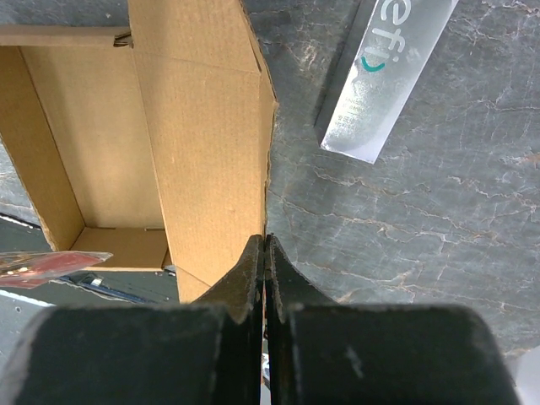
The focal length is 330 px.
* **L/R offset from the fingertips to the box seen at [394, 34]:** 7.6 cm right
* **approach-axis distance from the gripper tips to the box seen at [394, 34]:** 11.3 cm
